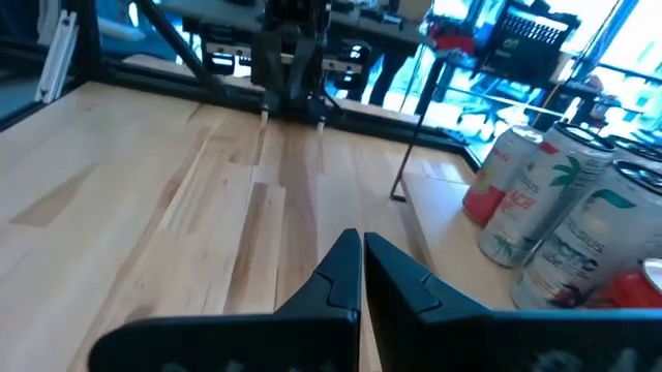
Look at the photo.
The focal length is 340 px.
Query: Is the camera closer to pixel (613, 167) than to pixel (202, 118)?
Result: Yes
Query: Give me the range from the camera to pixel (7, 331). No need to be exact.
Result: 24 centimetres
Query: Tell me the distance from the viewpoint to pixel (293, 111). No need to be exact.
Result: 65 centimetres
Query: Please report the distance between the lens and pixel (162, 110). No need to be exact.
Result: 57 centimetres
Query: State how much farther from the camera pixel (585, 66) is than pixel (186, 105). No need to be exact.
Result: 296 centimetres
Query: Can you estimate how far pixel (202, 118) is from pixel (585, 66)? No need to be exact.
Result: 431 centimetres
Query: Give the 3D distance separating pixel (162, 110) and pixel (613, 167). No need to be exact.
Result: 61 centimetres
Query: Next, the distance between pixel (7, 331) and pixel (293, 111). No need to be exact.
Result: 50 centimetres
